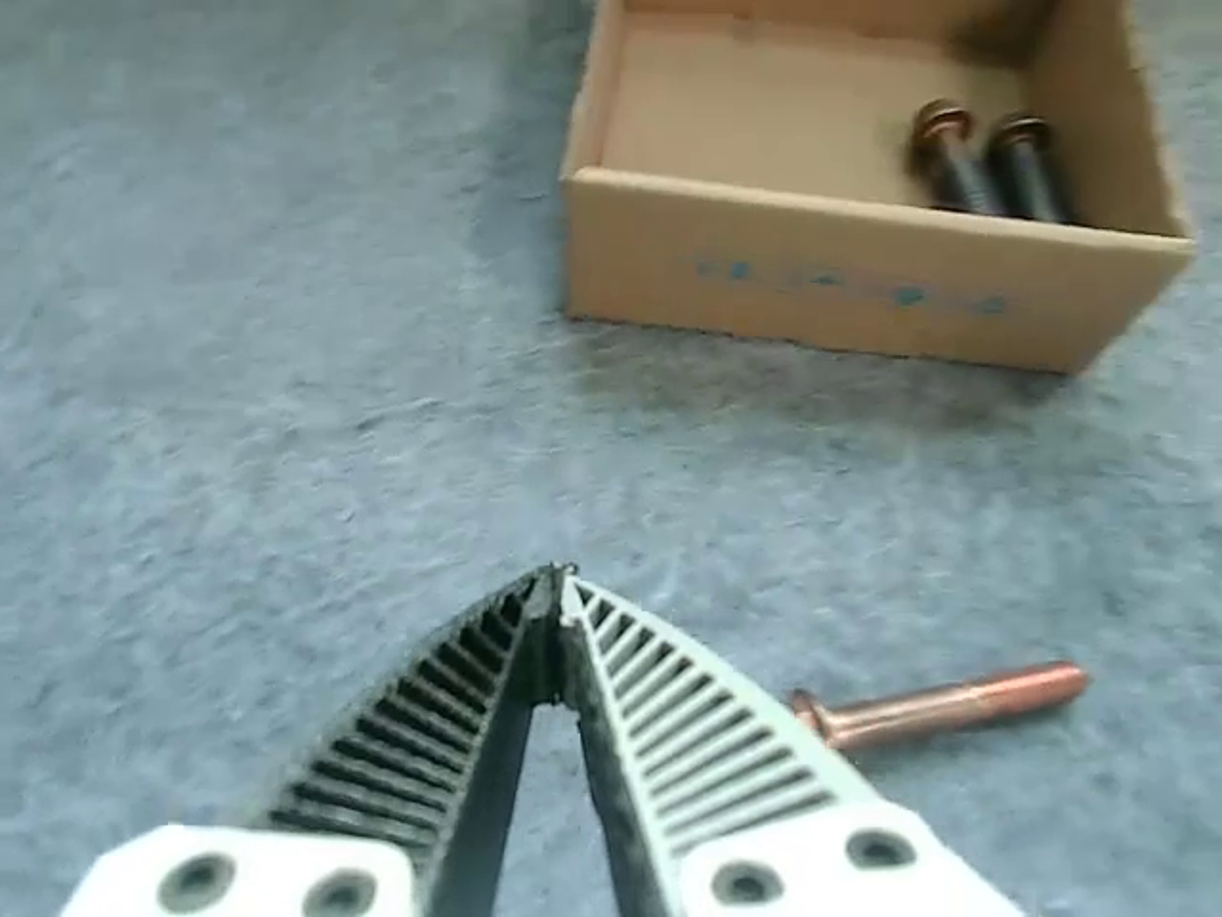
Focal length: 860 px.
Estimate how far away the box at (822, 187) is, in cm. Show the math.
True size ~ 15.4 cm
Endpoints: (562, 187), (1173, 187)
Apparent size = 1173 - 562 = 611 px
Depth = focal length * true size / apparent size = 860 * 15.4 / 611 = 21.7 cm
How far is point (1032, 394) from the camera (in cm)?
23.9
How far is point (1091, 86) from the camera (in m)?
0.256
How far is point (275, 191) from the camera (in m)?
0.268
